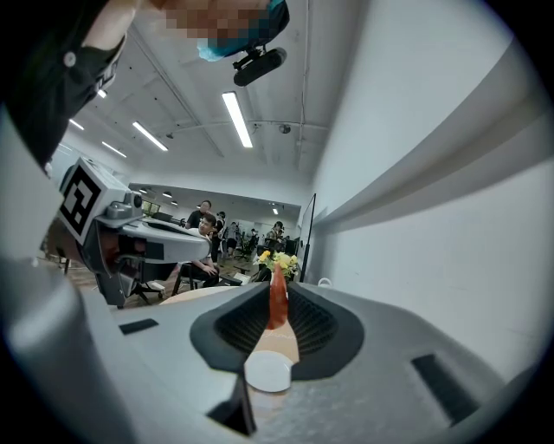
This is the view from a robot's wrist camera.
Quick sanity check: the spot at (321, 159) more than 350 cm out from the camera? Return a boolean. False
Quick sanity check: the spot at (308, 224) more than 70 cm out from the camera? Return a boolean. True
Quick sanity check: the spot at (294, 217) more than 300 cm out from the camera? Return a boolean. True
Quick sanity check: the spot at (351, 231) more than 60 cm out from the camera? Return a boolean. True
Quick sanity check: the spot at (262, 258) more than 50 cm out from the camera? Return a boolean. True
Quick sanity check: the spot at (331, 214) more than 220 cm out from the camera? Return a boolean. False
